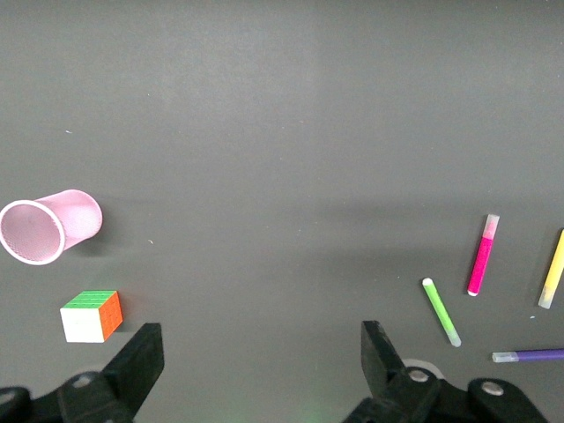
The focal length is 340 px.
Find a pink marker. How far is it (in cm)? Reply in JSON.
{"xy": [482, 256], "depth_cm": 51.6}
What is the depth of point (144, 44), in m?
0.47
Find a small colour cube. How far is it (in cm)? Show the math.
Location: (91, 315)
Opposite edges: (91, 291), (91, 342)
Size in pixels = 342 − 291 = 51 px
Actual size ≈ 8.1 cm
Depth = focal length × actual size / size in pixels = 340 × 8.1 / 51 = 54.0 cm
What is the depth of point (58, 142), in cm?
50.9
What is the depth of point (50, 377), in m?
0.63
